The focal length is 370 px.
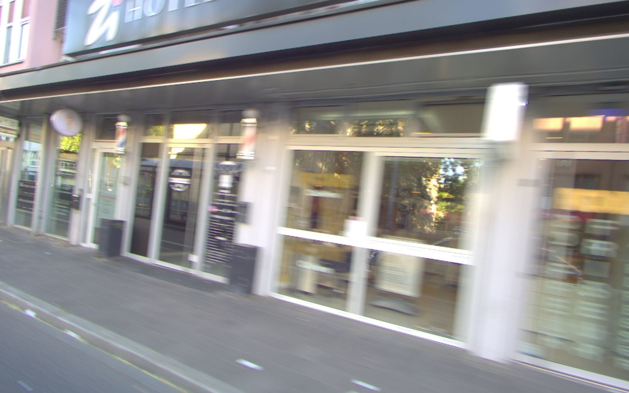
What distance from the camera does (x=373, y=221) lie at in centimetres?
497

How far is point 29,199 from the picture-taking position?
30.9 ft

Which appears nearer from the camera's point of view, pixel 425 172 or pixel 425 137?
pixel 425 137

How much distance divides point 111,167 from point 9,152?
180 inches

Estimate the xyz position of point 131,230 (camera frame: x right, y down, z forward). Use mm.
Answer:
(-3742, 675, 7370)

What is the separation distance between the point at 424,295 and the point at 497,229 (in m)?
3.97

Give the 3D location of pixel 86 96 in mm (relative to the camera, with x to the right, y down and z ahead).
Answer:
(-4270, -1786, 6832)

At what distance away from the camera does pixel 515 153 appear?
421 centimetres

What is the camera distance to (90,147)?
827 centimetres

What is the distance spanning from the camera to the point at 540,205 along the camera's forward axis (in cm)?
417

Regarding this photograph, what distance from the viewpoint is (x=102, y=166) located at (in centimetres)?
811

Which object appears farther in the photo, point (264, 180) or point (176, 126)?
point (176, 126)

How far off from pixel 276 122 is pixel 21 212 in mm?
8720

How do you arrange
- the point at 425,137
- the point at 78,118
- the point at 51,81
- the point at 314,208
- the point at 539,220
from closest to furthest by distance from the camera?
the point at 539,220 → the point at 425,137 → the point at 51,81 → the point at 78,118 → the point at 314,208

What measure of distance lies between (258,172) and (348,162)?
8.51 feet

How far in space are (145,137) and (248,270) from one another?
3.94 metres

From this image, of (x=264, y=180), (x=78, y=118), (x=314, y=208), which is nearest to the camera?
(x=264, y=180)

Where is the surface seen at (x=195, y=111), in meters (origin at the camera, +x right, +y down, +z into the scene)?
(-2.21, -1.50, 6.81)

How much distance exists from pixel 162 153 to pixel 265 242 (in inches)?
116

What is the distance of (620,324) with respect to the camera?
16.1 ft

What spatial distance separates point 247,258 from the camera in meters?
5.39

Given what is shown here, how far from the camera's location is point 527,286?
4.15m

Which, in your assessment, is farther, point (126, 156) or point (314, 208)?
point (314, 208)
